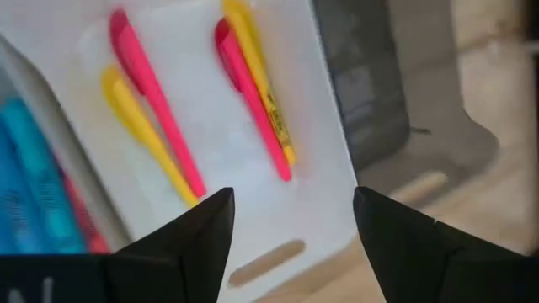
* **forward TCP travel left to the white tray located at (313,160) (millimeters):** 93
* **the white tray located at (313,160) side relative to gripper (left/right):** right
